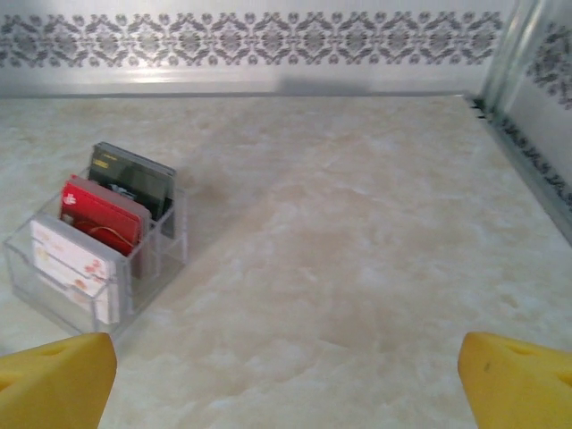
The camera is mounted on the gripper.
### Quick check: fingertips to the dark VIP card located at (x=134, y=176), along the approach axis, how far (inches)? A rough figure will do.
roughly 8 inches

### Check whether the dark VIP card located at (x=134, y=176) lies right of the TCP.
no

